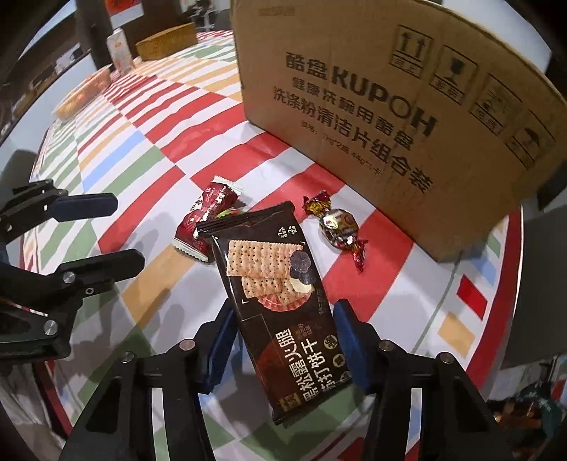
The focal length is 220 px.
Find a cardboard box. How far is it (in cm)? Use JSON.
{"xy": [400, 96], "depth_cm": 7.8}
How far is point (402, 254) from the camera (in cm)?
14.6
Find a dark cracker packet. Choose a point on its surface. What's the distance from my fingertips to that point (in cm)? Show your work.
Where the fingertips would meet: pixel (288, 304), depth ≈ 12.9 cm
Dark cracker packet: pixel (286, 325), depth ≈ 10.7 cm
Ahead = object depth - fingertip depth = 10.7 - 12.9 = -2.2 cm
Right of the fingertips ≈ -0.1 cm
Down from the fingertips ≈ 0.6 cm
Distance = sqrt(ahead^2 + right^2 + down^2) = sqrt((-2.2)^2 + (-0.1)^2 + 0.6^2) = 2.3 cm
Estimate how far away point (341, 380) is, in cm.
10.1
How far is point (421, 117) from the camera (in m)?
0.078
